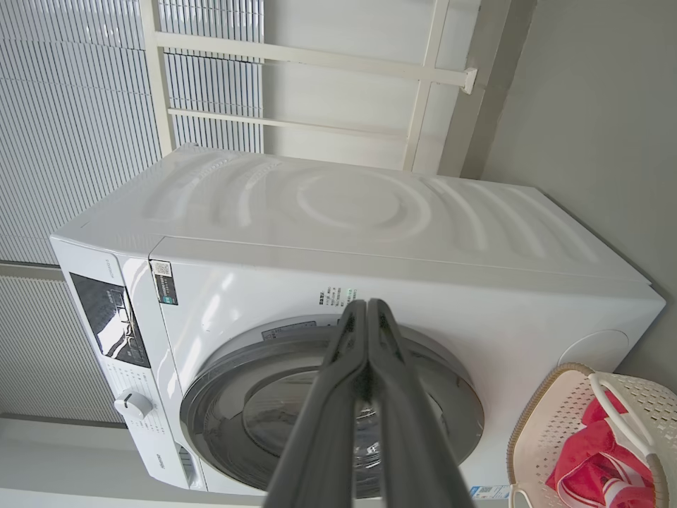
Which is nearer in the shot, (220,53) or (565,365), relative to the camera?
(565,365)

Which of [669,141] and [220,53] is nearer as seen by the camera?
[669,141]

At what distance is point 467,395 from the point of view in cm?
45.4

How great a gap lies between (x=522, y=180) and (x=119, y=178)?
1.312 m

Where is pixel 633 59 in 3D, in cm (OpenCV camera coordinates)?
(46.0, -30.4, 50.0)

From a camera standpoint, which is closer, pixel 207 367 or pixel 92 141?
pixel 207 367

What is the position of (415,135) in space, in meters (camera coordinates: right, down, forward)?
(0.238, -0.370, 1.062)

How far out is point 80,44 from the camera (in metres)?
1.049

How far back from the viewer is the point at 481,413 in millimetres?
477

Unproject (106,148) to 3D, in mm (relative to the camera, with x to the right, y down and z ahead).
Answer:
(-801, -364, 1207)

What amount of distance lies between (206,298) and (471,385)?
362 mm

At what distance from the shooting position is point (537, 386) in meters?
0.506

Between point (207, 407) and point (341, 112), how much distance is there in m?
0.930

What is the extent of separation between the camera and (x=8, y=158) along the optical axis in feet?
4.045

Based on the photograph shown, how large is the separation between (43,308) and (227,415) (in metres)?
1.566

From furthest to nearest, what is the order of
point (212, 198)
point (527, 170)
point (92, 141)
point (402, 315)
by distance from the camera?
point (92, 141), point (527, 170), point (212, 198), point (402, 315)

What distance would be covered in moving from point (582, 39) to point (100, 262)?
34.83 inches

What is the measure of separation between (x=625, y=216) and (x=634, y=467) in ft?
1.157

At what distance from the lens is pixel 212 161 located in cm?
66.6

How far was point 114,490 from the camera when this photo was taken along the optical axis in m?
1.777

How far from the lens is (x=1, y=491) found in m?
1.704

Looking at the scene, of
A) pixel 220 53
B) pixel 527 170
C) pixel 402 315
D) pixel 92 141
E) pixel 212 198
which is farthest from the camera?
pixel 92 141

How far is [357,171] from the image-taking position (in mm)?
705
